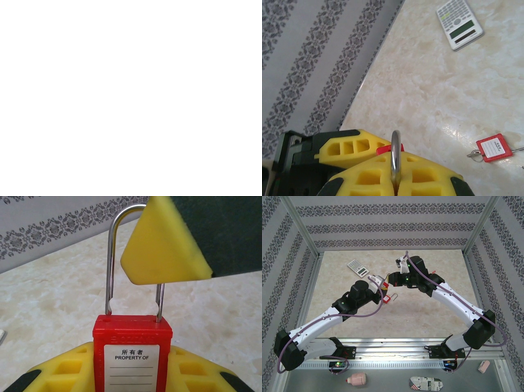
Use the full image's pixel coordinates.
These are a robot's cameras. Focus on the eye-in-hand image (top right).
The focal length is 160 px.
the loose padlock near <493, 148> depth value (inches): 11.0
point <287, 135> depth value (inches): 5.8
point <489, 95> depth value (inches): 13.0
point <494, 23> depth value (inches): 14.6
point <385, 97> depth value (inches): 21.3
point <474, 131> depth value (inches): 12.8
